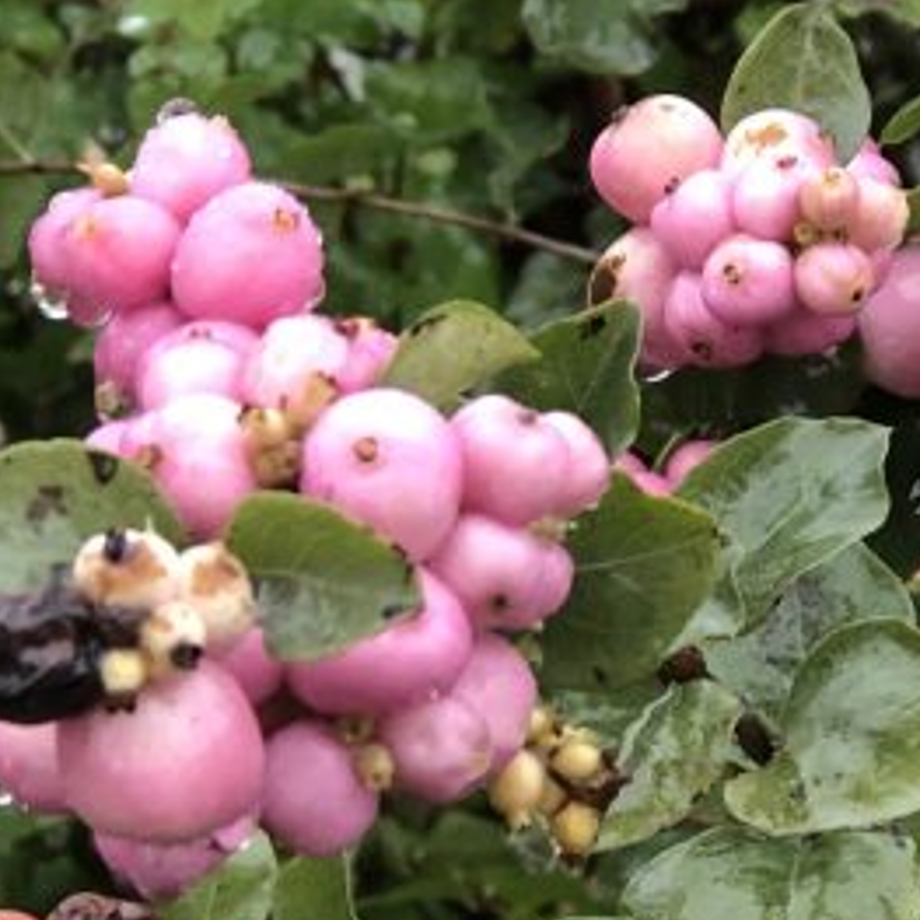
Estimate the pale pink berry near (x=166, y=760)'s real width, not how big it looks in the image. (Unit: cm) 1.3
Can you tell how far the green leaf near (x=15, y=519) is from the camera in cm? 25.9
From where this photo was taken, how far away is the pale pink berry near (x=166, y=760) in cm? 25.0
